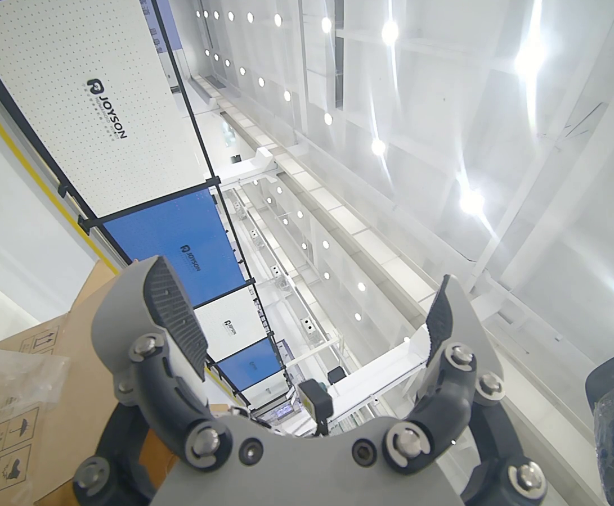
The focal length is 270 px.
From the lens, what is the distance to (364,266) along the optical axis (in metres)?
8.735

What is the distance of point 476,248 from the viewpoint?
646.2 cm

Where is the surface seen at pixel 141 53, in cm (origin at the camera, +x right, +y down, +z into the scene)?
(-109.9, -132.6, 174.0)

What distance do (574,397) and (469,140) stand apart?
5.861m

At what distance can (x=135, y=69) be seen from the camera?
177.5 centimetres

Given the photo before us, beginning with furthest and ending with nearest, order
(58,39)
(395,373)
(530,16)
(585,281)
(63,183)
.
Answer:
(395,373) → (585,281) → (530,16) → (63,183) → (58,39)

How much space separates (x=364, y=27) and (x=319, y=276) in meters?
7.415

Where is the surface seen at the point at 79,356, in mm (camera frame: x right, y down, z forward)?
(-245, 110, 273)

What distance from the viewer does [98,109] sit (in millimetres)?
1810

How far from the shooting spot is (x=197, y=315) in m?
3.481

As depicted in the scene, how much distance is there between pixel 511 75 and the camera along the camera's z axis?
173.91 inches

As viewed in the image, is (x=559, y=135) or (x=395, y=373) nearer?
(x=559, y=135)

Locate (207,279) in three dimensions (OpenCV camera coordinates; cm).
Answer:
(-119.0, 31.3, 320.0)

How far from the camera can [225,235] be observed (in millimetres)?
2928

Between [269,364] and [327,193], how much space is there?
21.545ft

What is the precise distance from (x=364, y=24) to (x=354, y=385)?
29.273 ft

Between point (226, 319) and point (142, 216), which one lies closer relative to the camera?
point (142, 216)

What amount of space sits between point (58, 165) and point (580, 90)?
6.379 m

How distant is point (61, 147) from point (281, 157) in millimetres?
9569

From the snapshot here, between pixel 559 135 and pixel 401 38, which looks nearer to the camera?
pixel 559 135

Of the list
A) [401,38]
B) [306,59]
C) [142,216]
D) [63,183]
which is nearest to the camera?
[63,183]

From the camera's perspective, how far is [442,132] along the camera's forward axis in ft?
19.465

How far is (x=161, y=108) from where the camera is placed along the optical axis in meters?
1.978
